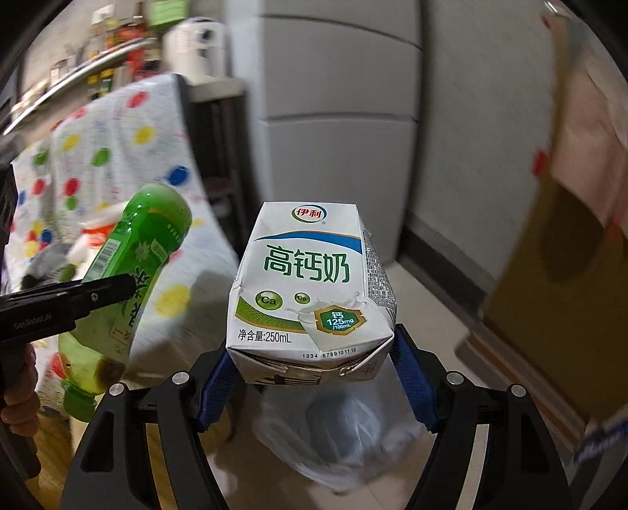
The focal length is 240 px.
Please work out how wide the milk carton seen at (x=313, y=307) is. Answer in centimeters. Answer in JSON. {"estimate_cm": 7.5}
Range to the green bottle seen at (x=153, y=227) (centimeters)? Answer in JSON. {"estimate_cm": 15.3}
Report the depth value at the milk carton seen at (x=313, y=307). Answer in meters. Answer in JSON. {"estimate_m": 0.102}
